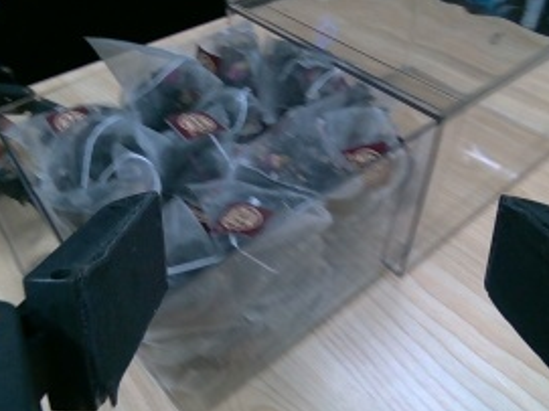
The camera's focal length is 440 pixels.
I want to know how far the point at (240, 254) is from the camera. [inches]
approx. 6.2 in
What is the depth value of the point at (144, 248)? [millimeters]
approx. 90 mm
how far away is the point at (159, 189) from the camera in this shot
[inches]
approx. 6.9 in
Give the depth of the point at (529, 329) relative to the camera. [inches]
approx. 3.4 in
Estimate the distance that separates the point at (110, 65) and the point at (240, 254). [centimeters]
approx. 11.6 cm
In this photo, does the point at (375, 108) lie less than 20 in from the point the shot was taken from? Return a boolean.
true
